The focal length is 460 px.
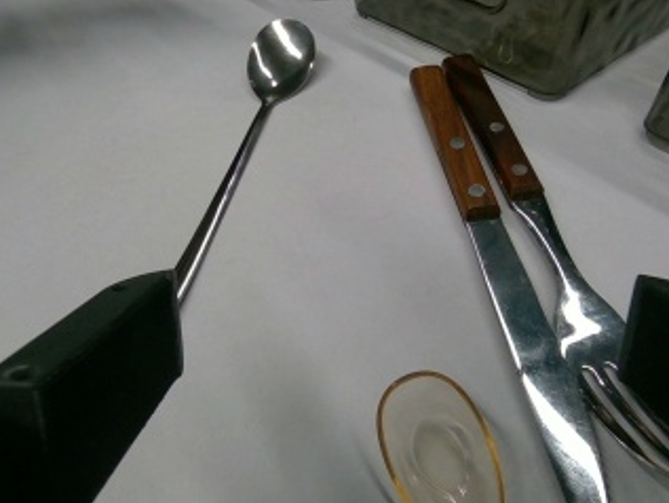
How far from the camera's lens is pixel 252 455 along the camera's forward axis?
125 millimetres

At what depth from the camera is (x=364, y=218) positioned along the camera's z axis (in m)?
0.175

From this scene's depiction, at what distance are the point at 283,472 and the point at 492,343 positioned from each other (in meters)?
0.069

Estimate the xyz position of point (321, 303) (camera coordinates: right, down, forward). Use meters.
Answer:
(-0.004, 0.017, 0.153)

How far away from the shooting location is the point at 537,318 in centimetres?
13.6

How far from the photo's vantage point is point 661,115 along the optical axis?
0.568 ft

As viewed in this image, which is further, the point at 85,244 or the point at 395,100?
the point at 395,100

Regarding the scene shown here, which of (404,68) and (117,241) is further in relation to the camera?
(404,68)

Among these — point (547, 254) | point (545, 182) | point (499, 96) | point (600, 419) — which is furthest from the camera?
point (499, 96)

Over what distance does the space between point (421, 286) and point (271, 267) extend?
0.176 feet

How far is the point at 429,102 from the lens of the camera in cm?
20.0

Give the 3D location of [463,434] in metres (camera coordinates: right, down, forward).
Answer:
(0.034, 0.048, 0.120)

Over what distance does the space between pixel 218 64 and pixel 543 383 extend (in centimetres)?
23.8

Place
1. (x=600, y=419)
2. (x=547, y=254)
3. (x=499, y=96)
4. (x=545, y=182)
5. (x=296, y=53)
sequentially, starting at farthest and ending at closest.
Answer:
(x=296, y=53)
(x=499, y=96)
(x=545, y=182)
(x=547, y=254)
(x=600, y=419)

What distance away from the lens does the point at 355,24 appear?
276 millimetres

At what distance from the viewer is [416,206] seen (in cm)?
17.5

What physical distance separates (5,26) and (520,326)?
41.1 cm

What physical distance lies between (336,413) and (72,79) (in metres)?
0.263

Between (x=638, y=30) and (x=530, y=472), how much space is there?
212 mm

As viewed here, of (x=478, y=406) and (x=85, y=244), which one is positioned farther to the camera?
(x=85, y=244)

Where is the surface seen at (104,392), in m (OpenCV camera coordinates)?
(-0.031, 0.019, 0.063)

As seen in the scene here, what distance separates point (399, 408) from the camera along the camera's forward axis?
0.127 meters

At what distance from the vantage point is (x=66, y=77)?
0.927 ft
